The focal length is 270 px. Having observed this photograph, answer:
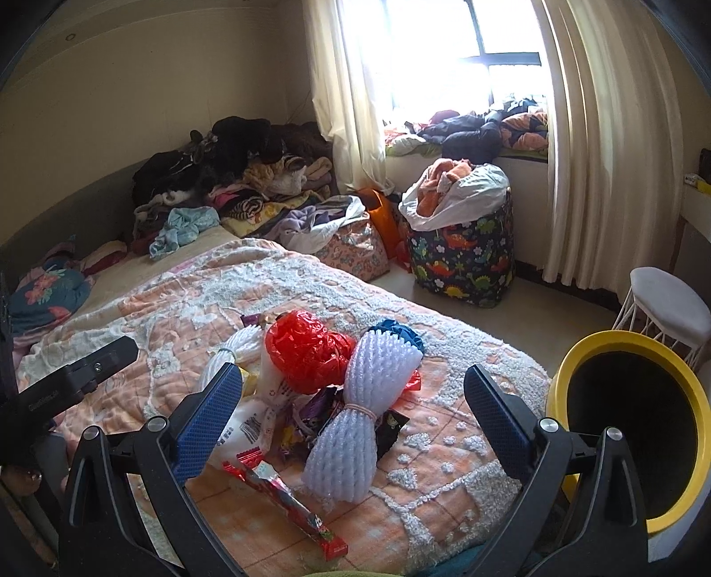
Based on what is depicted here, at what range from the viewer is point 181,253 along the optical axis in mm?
941

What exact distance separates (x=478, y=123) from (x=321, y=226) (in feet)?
3.17

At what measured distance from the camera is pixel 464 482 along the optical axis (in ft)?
0.54

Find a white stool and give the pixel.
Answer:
[666,306]

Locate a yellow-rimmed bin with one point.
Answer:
(630, 426)

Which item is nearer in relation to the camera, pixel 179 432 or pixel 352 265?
pixel 179 432

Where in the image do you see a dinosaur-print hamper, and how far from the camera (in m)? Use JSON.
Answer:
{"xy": [461, 253], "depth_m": 1.018}

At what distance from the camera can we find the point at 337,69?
4.209ft

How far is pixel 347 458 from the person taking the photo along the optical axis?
0.529 feet

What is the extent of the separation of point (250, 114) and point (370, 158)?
131.5cm

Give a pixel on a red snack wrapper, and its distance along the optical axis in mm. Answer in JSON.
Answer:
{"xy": [289, 497], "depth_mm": 143}

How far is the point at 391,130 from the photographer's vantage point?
1601 millimetres

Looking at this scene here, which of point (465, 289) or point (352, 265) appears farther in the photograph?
point (352, 265)

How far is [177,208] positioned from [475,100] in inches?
83.85

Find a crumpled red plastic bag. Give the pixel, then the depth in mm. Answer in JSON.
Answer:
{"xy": [307, 351], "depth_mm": 215}

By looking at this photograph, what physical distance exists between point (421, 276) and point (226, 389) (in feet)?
4.05

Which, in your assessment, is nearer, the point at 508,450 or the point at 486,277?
the point at 508,450

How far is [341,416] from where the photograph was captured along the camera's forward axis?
186 millimetres

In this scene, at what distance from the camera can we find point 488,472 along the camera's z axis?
0.562ft

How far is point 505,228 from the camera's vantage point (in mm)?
977

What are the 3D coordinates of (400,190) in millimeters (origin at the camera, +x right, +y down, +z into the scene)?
(293, -643, 1646)

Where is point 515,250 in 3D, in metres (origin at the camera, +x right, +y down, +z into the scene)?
(0.812, -0.208, 1.196)
